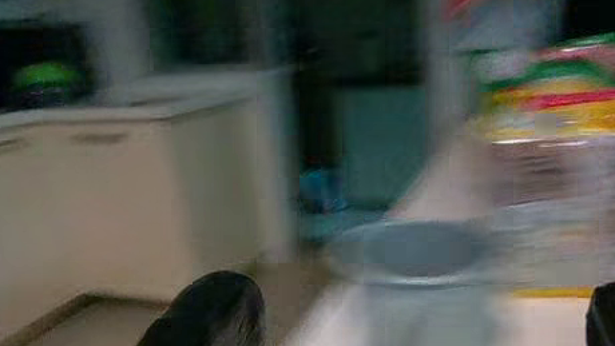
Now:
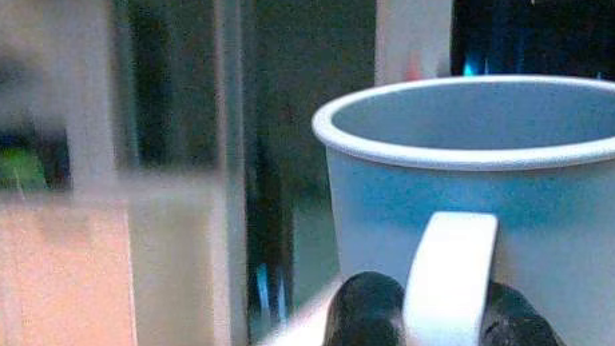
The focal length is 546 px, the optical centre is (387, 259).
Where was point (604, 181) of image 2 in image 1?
moved
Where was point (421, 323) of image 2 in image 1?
moved
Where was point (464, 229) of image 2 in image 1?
moved
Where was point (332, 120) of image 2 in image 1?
moved
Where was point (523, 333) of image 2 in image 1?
on the gripper
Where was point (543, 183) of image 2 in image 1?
moved
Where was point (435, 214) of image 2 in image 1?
moved
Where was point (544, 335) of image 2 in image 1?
on the gripper
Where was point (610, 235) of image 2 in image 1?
moved
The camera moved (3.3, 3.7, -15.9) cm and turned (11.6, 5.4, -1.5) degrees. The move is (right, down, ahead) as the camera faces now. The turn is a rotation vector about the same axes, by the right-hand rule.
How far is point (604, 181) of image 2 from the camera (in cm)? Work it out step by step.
Same point in image 1: it moved, so can't triangulate
Depth by eye ≈ 10.2 cm
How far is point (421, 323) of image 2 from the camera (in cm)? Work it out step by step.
Same point in image 1: it moved, so can't triangulate
Depth by eye ≈ 8.0 cm
